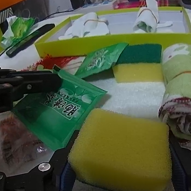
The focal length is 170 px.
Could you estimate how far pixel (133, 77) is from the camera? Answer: 194 mm
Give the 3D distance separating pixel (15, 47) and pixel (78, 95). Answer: 363 mm
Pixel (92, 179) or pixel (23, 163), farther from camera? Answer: Pixel (23, 163)
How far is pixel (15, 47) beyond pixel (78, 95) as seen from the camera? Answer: 258 mm
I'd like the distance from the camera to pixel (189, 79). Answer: 118 mm
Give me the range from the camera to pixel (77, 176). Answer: 96 mm
